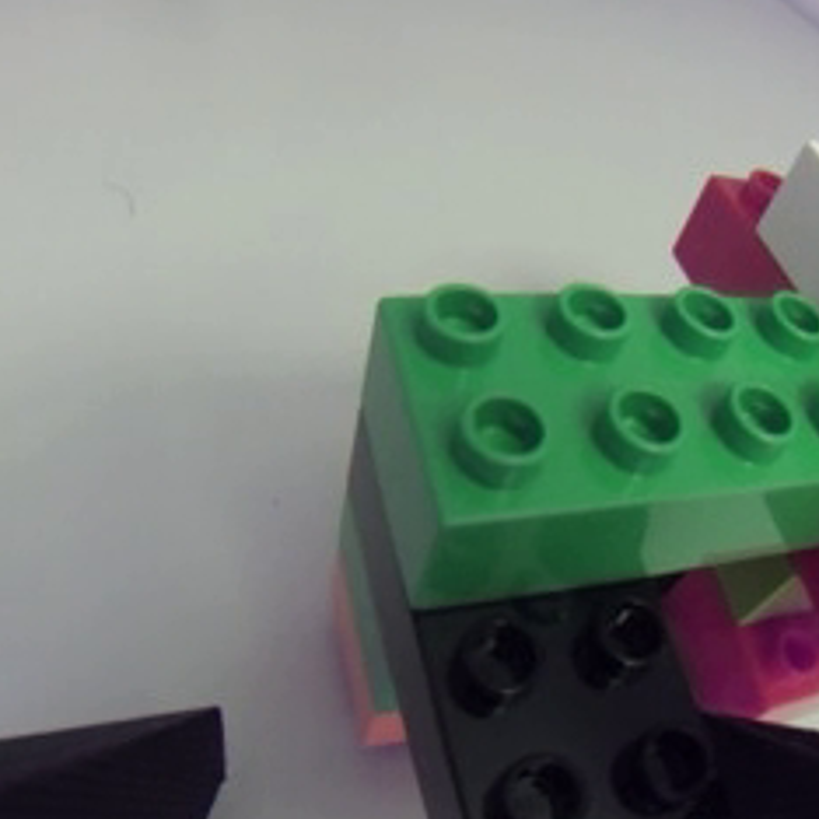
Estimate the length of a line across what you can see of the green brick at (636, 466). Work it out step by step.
Actual size: about 3.3 cm
Endpoints: (611, 296), (653, 576)
Size in pixels = sqrt((653 - 611)^2 + (576 - 296)^2) = 283 px
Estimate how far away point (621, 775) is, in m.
0.086
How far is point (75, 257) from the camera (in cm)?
19.2
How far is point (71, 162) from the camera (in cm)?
21.4
